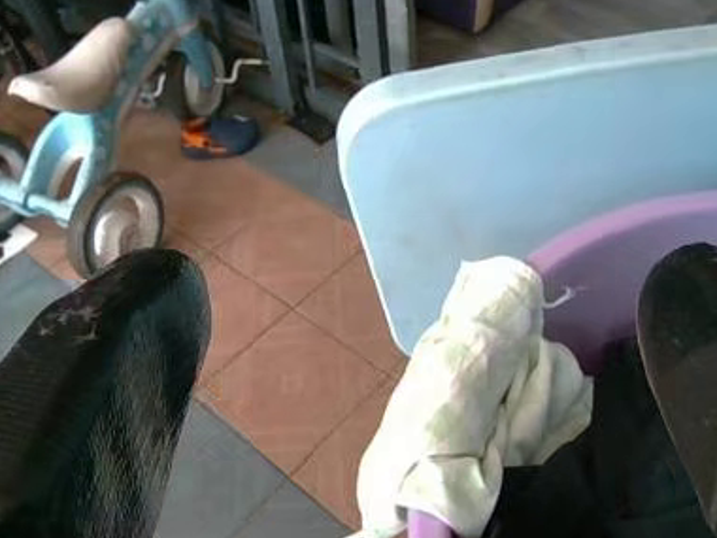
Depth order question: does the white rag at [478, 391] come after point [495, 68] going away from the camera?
no
